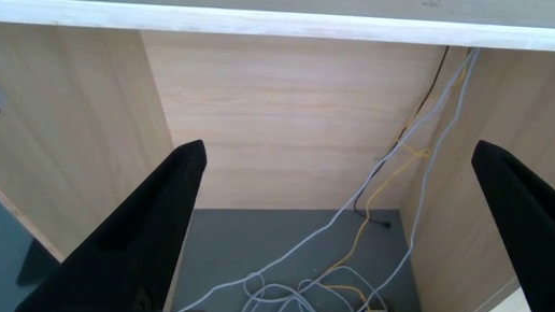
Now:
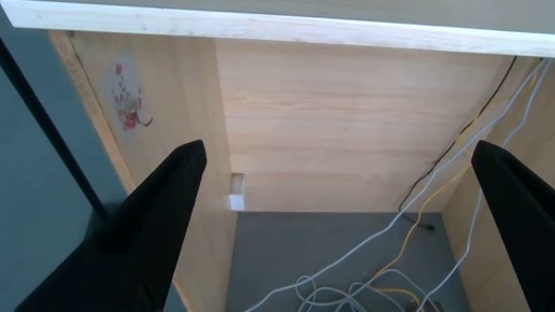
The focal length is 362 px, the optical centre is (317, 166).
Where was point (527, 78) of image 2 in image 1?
[458, 70]
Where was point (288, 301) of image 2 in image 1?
[234, 298]
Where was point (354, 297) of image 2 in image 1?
[302, 294]
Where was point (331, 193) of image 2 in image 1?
[284, 189]
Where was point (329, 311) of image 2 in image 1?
[275, 308]
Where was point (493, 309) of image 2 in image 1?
[437, 306]
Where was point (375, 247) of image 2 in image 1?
[328, 244]
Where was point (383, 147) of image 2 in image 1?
[328, 143]
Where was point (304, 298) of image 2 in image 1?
[252, 295]
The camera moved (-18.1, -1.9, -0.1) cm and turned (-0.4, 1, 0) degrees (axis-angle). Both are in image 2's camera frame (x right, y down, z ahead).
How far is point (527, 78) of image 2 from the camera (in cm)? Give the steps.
In image 1: (458, 70)
Lens distortion: small
Corrected for the turn = (458, 70) rotated by (0.4, -1, 0) degrees = (451, 68)
Parallax in x = 451 - 527 = -76 px
Pixels from centre = 451 - 317 = 134 px
Depth = (focal length * move right - pixels from centre * move ahead) / parallax = (362 * (-18.1) - 134 * (-0.1)) / (-76) = (-6552.2 - (-13.4)) / (-76) = -6538.8 / (-76) = 86.0 cm
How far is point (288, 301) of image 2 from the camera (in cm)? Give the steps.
In image 1: (234, 298)
Lens distortion: small
Corrected for the turn = (234, 298) rotated by (0.4, -1, 0) degrees = (228, 296)
Parallax in x = 228 - 288 = -60 px
Pixels from centre = 228 - 317 = -89 px
Depth = (focal length * move right - pixels from centre * move ahead) / parallax = (362 * (-18.1) - (-89) * (-0.1)) / (-60) = (-6552.2 - 8.9) / (-60) = -6561.1 / (-60) = 109.4 cm
